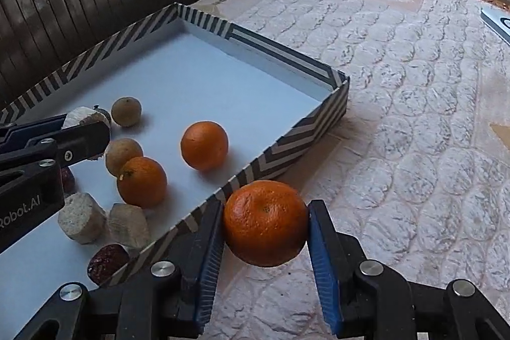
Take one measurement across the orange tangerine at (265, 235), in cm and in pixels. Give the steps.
Real span ≈ 3.3 cm
Edge pixels: (265, 180), (265, 267)
Span in pixels = 267 − 180 = 87 px
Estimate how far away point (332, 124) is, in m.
0.22
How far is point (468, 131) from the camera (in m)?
0.21
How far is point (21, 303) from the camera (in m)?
0.14
